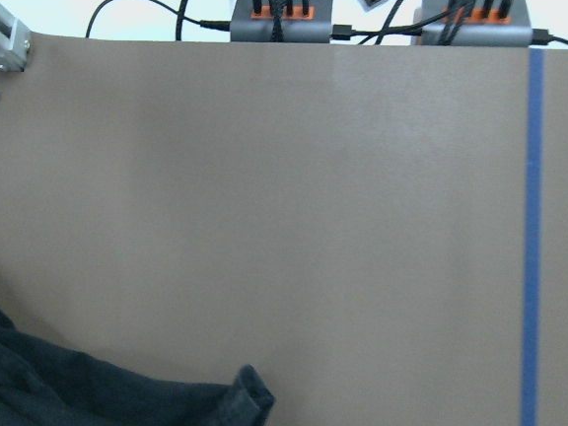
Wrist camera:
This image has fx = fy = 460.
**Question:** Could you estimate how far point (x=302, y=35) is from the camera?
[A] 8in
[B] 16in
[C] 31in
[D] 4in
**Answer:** B

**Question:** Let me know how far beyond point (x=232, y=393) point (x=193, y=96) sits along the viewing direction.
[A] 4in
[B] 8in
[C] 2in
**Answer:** C

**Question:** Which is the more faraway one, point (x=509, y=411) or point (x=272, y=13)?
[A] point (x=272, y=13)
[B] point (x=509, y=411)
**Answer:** A

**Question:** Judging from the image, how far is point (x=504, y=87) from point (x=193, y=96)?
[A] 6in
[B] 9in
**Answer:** B

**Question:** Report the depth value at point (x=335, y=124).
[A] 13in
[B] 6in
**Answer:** A

